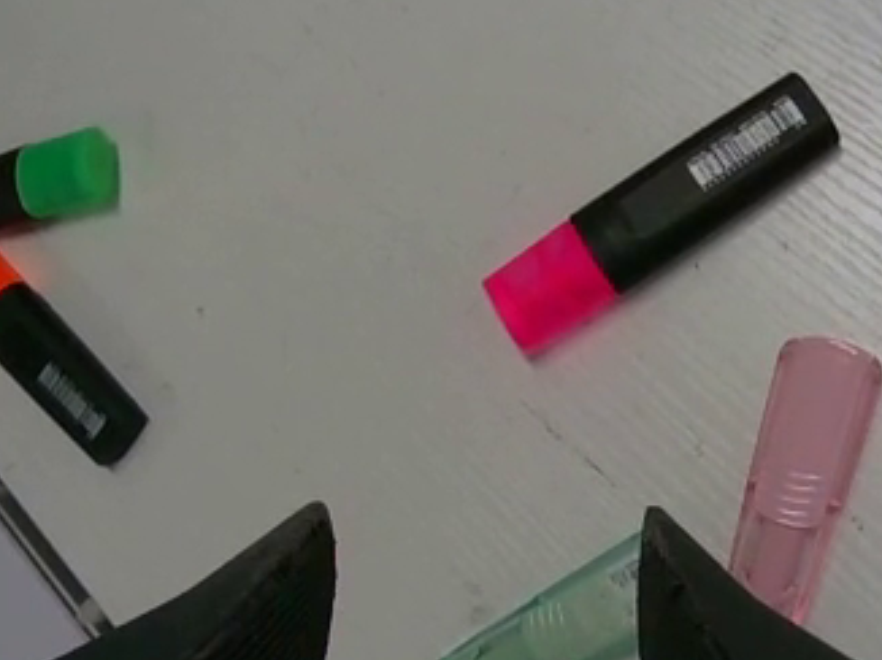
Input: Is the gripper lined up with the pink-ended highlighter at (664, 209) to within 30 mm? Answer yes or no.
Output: no
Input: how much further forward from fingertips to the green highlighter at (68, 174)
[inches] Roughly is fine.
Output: The green highlighter at (68, 174): 8 in.
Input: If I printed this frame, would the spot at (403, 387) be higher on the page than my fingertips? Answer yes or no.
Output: Yes.
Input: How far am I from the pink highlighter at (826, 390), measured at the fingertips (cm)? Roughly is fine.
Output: That's about 15 cm.
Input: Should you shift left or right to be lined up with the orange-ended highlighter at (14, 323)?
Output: Looks like left.
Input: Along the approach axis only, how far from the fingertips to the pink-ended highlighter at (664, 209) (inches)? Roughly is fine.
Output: 6 in.
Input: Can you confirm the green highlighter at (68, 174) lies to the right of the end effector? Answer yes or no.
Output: no
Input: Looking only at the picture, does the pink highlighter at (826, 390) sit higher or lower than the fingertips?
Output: In the picture, the pink highlighter at (826, 390) appears higher than the fingertips.
